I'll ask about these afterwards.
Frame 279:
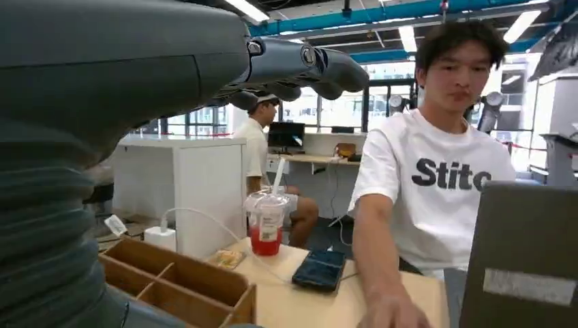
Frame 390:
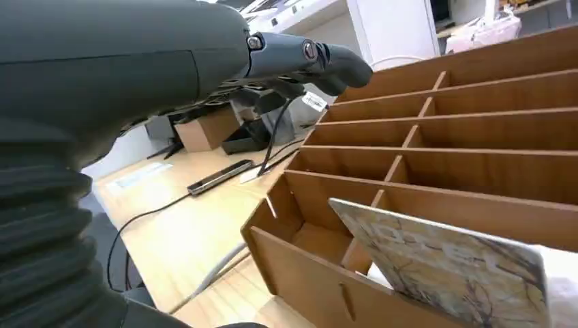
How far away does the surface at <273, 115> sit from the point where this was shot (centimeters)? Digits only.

72.1

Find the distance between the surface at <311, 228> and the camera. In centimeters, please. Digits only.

26.2

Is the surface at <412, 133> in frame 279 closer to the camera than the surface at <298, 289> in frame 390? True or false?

False

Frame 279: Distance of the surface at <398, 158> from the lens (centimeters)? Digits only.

72.8

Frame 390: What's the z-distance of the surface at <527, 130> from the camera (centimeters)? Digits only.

15.2

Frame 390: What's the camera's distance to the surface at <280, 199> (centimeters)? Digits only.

25.0

